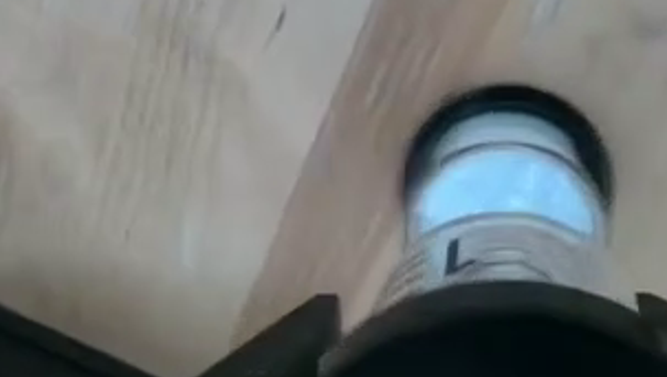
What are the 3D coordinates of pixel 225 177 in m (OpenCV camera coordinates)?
(-0.024, -0.002, 0.167)

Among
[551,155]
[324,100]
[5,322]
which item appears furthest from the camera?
[5,322]

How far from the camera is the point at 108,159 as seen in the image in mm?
174

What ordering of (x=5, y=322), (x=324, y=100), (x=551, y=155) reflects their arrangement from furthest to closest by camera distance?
(x=5, y=322) → (x=324, y=100) → (x=551, y=155)

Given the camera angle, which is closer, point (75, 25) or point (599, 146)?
point (599, 146)

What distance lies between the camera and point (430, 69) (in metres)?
0.145

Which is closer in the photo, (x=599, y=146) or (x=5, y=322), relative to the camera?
(x=599, y=146)

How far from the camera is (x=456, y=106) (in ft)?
0.478

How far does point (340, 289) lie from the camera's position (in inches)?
6.67

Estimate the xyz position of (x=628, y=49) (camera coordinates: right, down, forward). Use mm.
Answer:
(57, -27, 132)

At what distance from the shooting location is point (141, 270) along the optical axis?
18.3cm

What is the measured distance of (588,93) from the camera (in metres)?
0.138

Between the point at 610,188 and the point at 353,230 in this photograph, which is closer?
the point at 610,188

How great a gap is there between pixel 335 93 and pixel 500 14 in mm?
38

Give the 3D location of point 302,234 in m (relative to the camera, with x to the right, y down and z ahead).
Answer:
(-0.007, 0.011, 0.167)

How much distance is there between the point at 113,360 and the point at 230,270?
1.77 inches

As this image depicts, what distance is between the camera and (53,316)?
0.196 m

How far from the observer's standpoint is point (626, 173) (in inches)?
5.55

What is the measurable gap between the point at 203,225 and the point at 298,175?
2.8 centimetres

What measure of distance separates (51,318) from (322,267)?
0.257 ft

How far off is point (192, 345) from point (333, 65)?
8.4 centimetres

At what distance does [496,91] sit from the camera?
0.143 metres
